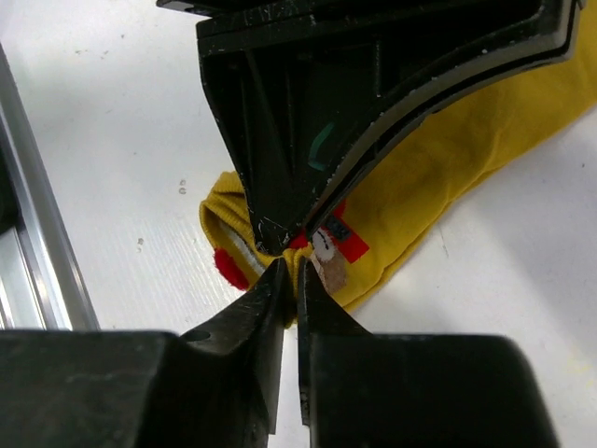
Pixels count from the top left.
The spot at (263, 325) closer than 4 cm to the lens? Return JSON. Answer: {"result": false}
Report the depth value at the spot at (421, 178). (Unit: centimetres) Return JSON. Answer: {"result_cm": 16.8}
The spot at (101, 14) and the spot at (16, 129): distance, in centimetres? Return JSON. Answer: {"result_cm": 9.9}
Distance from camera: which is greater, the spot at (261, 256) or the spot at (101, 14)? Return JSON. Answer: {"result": "spot at (101, 14)"}
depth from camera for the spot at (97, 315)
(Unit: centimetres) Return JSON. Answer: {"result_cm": 21.4}
